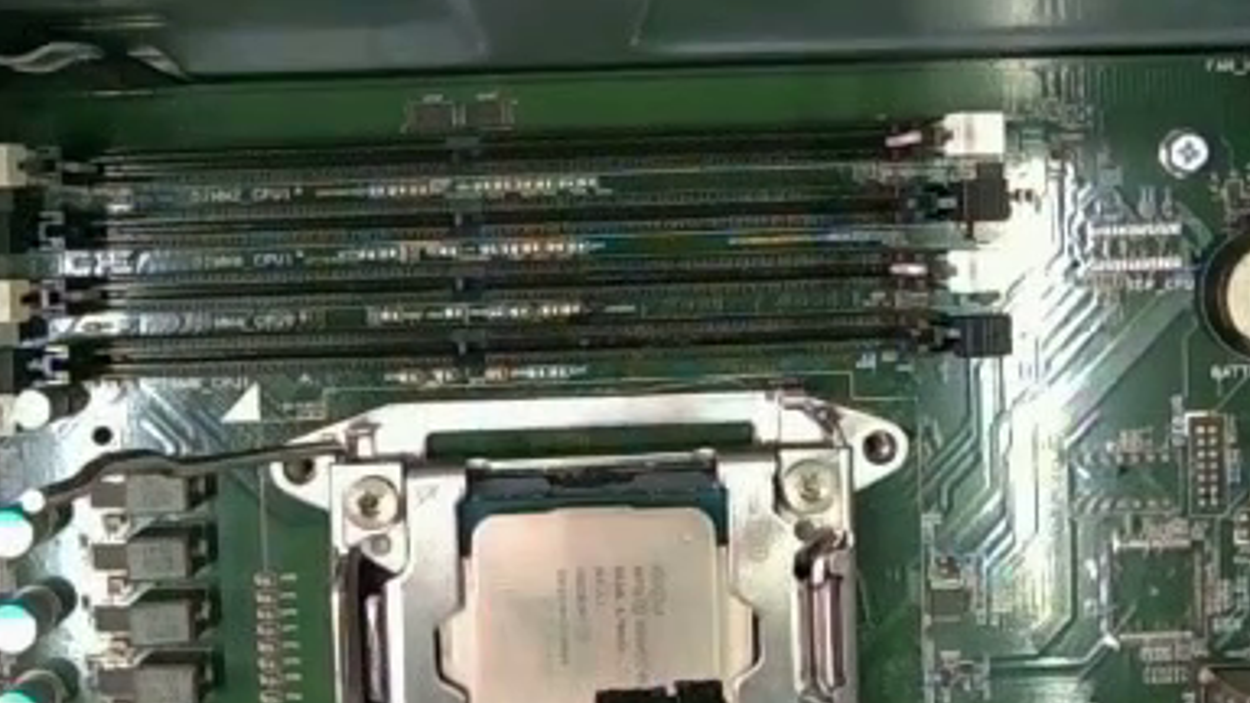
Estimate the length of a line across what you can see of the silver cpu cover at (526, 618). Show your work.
Physical span ≈ 8.2 cm
Edges: (336, 626), (853, 605)
Apparent span = √((853 − 336)² + (626 − 605)²) = 517 px
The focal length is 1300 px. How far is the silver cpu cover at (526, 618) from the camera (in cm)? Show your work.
Distance from the camera = focal length × physical span ÷ apparent span = 1300 × 8.2 ÷ 517 = 20.6 cm
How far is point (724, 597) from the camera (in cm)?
20.4
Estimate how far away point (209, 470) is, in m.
0.207
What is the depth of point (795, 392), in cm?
20.9
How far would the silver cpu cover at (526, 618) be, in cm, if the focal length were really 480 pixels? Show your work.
Distance from the camera = focal length × physical span ÷ apparent span = 480 × 8.2 ÷ 517 = 7.6 cm
